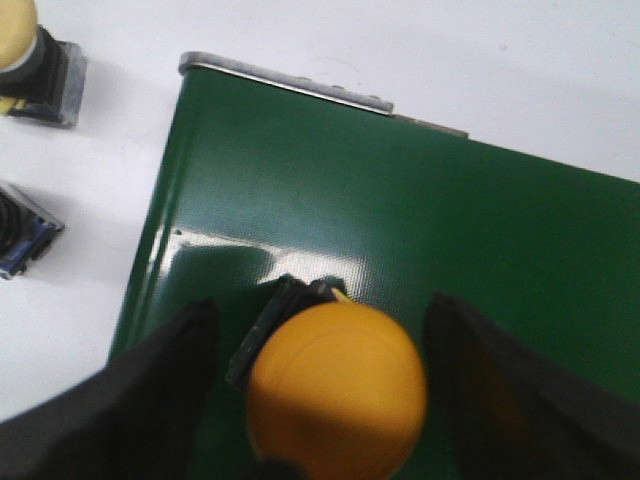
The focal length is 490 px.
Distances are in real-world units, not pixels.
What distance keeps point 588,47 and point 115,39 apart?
0.851 ft

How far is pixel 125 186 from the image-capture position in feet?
0.773

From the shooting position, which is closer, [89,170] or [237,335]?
[237,335]

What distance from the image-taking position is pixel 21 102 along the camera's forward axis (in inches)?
7.80

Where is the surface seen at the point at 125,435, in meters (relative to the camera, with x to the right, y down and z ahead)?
(-0.030, 0.033, 0.076)

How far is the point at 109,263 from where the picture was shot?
0.757 feet

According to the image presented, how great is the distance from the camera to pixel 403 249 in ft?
0.604

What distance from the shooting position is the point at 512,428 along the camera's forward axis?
0.082 metres

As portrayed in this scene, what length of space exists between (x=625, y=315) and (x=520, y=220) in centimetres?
5.7

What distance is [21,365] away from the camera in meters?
0.220

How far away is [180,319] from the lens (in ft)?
0.342

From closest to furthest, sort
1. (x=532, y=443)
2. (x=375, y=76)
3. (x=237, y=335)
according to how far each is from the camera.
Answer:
(x=532, y=443), (x=237, y=335), (x=375, y=76)

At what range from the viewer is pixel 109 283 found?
23.0 centimetres

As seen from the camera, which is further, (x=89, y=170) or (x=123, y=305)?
(x=89, y=170)

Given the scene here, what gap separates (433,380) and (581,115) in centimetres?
22.5

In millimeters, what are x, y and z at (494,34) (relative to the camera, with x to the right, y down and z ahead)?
(97, -103, 277)

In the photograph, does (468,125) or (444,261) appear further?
(468,125)

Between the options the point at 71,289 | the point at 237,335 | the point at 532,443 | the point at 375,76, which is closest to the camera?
the point at 532,443

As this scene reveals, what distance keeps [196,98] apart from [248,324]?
0.083 metres

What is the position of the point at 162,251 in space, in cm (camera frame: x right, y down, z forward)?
(-5.5, 1.2, 17.1)

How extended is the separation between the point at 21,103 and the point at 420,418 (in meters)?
0.191

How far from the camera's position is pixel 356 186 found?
0.601 feet

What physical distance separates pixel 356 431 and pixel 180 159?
114 millimetres
